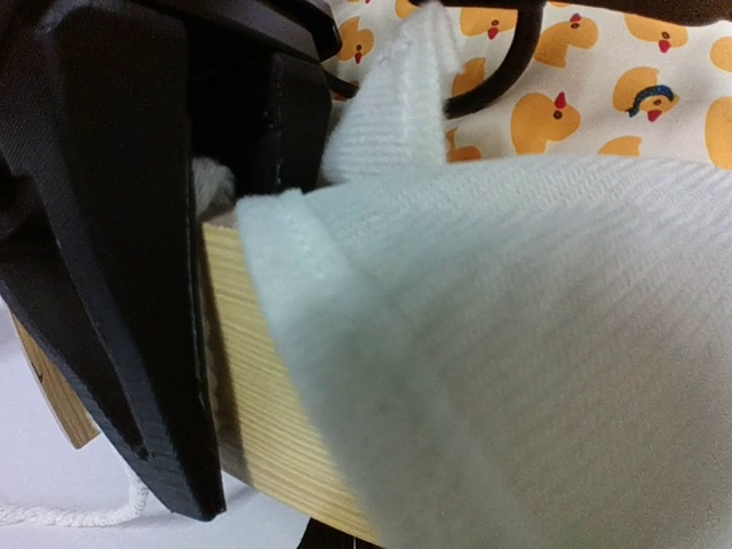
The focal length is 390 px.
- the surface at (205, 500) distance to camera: 2.4 in
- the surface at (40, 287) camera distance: 2.3 in
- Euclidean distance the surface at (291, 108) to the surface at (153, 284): 1.4 in
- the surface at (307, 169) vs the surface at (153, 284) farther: the surface at (307, 169)
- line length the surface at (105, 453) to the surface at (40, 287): 6.4 in
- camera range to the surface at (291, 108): 2.4 in
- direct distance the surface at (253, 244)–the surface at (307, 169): 0.8 in
